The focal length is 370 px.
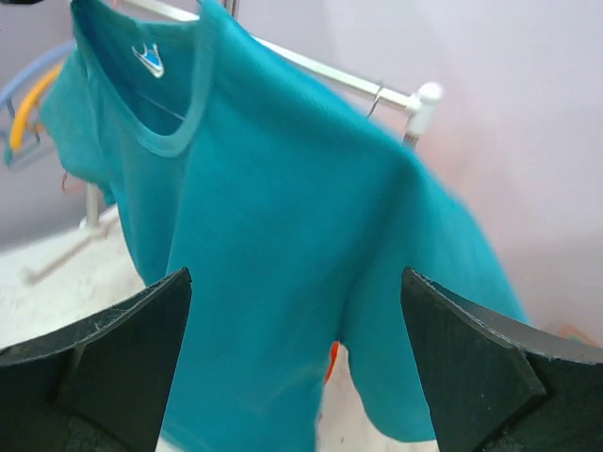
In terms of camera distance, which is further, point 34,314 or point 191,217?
point 34,314

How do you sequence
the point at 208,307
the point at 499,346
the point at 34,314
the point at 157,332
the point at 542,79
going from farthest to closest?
the point at 34,314 → the point at 542,79 → the point at 208,307 → the point at 157,332 → the point at 499,346

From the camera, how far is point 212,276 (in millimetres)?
233

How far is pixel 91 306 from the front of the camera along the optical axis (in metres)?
0.75

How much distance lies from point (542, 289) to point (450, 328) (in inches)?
26.95

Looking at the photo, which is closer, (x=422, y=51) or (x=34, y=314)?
(x=422, y=51)

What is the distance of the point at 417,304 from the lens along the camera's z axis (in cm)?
12.9

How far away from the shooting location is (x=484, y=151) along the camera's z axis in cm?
63.9

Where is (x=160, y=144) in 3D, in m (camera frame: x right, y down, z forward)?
(-0.087, -0.052, 0.230)

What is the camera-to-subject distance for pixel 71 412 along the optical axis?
0.234 ft

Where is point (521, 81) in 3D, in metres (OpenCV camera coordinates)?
(0.345, -0.226, 0.568)

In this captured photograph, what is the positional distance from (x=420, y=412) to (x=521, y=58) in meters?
0.57

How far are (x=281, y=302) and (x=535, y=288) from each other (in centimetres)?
62.1

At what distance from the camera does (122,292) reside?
789 millimetres

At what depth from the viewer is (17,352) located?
7.1 cm

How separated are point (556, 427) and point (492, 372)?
0.69 inches

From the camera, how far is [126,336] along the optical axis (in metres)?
0.09
